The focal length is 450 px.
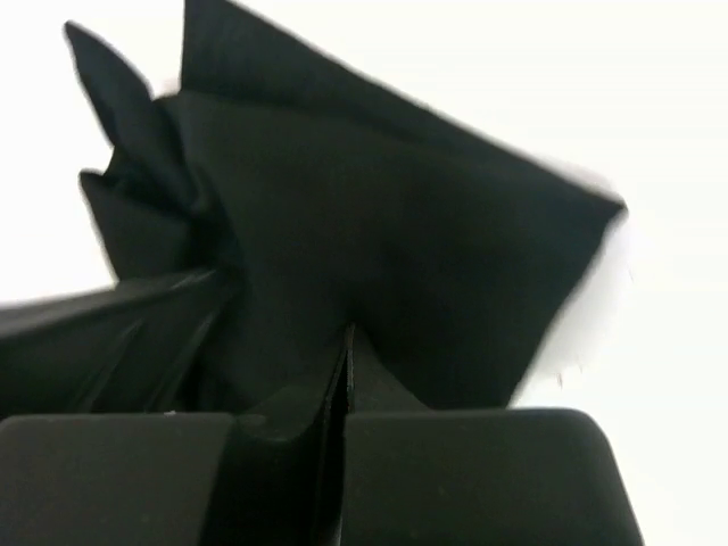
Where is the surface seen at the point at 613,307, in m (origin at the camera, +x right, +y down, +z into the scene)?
(0.076, 0.009, 0.137)

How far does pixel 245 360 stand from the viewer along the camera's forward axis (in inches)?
7.44

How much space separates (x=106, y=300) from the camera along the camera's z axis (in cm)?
14.9

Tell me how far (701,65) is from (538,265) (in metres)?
0.07

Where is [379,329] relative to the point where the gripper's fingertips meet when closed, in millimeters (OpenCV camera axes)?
(10, -1, 10)

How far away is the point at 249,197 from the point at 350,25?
0.07 metres

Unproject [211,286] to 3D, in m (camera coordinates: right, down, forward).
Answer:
(-0.059, 0.003, 0.171)

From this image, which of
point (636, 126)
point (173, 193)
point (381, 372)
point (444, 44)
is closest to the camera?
point (381, 372)

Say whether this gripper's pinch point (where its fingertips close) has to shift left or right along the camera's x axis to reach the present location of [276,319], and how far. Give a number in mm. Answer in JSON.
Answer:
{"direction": "left", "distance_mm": 30}

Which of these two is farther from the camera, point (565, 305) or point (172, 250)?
point (172, 250)

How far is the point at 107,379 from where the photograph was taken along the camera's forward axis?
145mm

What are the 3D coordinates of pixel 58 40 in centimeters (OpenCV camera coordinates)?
(-17.9, -13.7, 25.7)

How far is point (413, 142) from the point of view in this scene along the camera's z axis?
0.15 metres

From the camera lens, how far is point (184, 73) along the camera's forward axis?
0.610 feet

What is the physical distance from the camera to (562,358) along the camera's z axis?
148 millimetres

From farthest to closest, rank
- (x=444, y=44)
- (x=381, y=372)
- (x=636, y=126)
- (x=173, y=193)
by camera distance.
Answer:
(x=173, y=193) > (x=444, y=44) > (x=636, y=126) > (x=381, y=372)

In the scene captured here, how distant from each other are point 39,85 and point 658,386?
14.29 inches

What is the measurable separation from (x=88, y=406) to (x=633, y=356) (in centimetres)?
17.2

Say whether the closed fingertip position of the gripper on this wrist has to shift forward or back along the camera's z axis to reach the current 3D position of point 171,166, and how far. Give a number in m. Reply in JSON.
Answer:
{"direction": "forward", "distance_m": 0.032}

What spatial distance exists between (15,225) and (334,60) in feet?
1.04

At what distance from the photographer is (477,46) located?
0.14 metres

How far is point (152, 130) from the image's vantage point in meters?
0.18

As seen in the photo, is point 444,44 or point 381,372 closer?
point 381,372

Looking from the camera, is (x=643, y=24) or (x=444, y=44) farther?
(x=444, y=44)

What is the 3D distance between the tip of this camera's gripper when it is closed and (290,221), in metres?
0.05

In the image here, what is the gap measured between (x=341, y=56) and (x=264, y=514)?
160 millimetres

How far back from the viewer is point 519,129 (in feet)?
0.46
